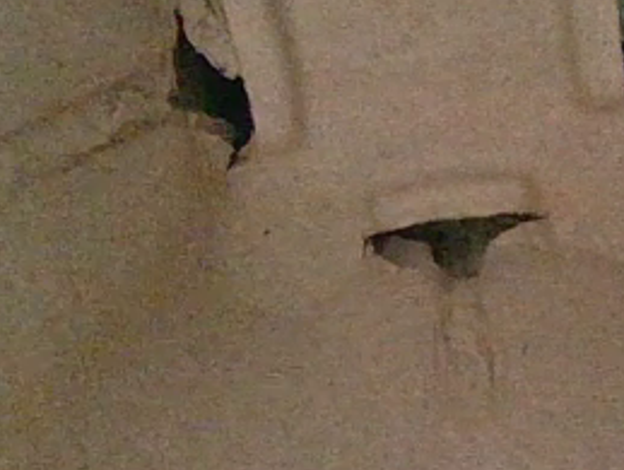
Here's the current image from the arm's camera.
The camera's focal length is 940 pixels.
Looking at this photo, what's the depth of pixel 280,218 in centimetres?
11.0
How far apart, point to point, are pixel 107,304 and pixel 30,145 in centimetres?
1.7
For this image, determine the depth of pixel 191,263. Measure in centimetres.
10.5
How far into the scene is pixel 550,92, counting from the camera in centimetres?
10.3
